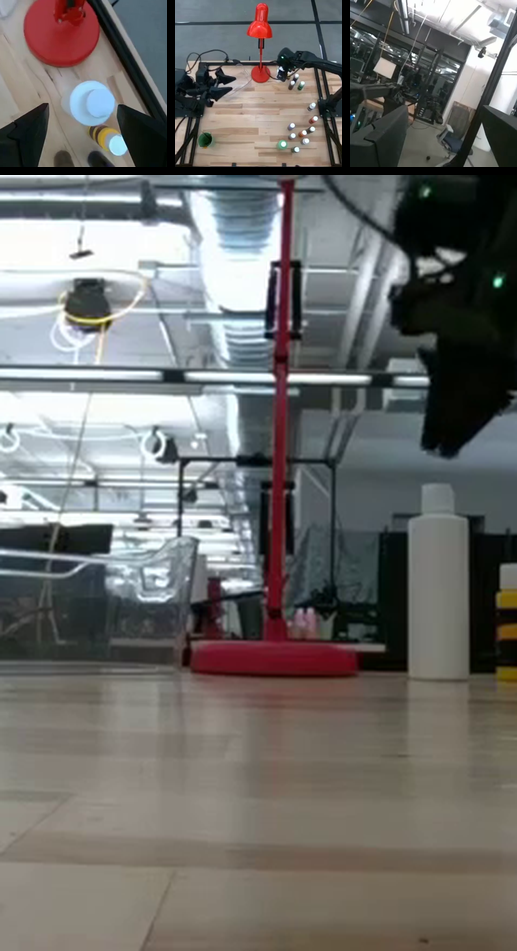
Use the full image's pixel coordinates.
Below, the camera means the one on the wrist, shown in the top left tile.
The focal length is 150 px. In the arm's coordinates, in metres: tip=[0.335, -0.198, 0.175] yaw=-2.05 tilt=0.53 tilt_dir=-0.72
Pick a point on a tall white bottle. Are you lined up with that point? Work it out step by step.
Tall white bottle: at (92, 103)
Spot straight below the gripper: (72, 109)
Offset right in the image ≈ 0.016 m
Offset up in the image ≈ 0.006 m
Image right, in the arm's axes = (cos(yaw), sin(yaw)) = (cos(-2.05), sin(-2.05)) = (-0.461, -0.887)
Image up, in the arm's axes = (-sin(yaw), cos(yaw)) = (0.887, -0.461)
Move = offset right * image right + offset up * image up = 0.016 * (-0.461, -0.887) + 0.006 * (0.887, -0.461) = (-0.002, -0.017) m
Target = tip + move = (0.335, -0.198) + (-0.002, -0.017) = (0.333, -0.215) m
Distance to move = sqrt((-0.002)^2 + (-0.017)^2) = 0.017 m
Lined up (within 0.02 m)? 0.017 < 0.02, so yes
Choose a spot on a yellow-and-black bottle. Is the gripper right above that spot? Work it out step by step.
Yellow-and-black bottle: at (107, 136)
Spot straight below the gripper: (72, 109)
Offset right in the image ≈ 0.059 m
Offset up in the image ≈ -0.039 m
Image right, in the arm's axes = (cos(yaw), sin(yaw)) = (cos(-2.05), sin(-2.05)) = (-0.461, -0.887)
Image up, in the arm's axes = (-sin(yaw), cos(yaw)) = (0.887, -0.461)
Move = offset right * image right + offset up * image up = 0.059 * (-0.461, -0.887) + (-0.039) * (0.887, -0.461) = (-0.062, -0.034) m
Target = tip + move = (0.335, -0.198) + (-0.062, -0.034) = (0.273, -0.232) m
Distance to move = sqrt((-0.062)^2 + (-0.034)^2) = 0.071 m
Lined up (within 0.02 m)? 0.071 >= 0.02, so no
